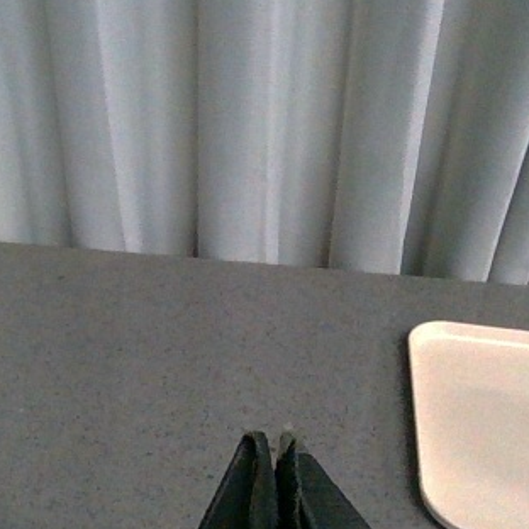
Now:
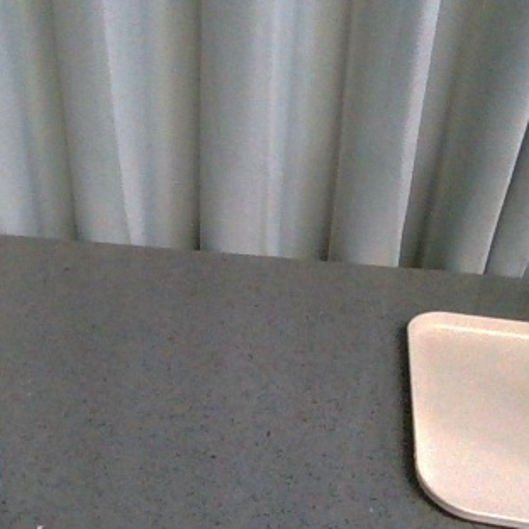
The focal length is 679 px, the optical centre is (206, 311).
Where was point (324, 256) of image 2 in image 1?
[324, 264]
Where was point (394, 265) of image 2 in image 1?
[395, 272]
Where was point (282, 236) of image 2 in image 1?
[281, 242]
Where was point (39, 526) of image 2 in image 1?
out of view
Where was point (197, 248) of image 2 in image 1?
[194, 255]
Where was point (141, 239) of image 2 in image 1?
[137, 245]
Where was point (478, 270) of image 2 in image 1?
[482, 278]
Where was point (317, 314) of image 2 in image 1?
[317, 324]
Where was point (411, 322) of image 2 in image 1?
[413, 332]
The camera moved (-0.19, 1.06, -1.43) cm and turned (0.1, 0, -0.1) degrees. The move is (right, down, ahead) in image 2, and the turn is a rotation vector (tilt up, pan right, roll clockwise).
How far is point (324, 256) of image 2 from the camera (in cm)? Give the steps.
Match in image 1: (324, 264)
Lens distortion: small
Without the rotation = (324, 264) rotated by (-0.1, 0, 0.1) degrees = (324, 265)
Shift in y = 265 - 256 = 9 px, too small to triangulate
Estimated depth ≈ 72.3 cm
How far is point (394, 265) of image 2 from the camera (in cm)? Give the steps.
Match in image 1: (395, 272)
Lens distortion: small
Without the rotation = (395, 272) rotated by (-0.1, 0, 0.1) degrees = (395, 274)
Shift in y = 274 - 265 = 9 px, too small to triangulate
Estimated depth ≈ 69.0 cm
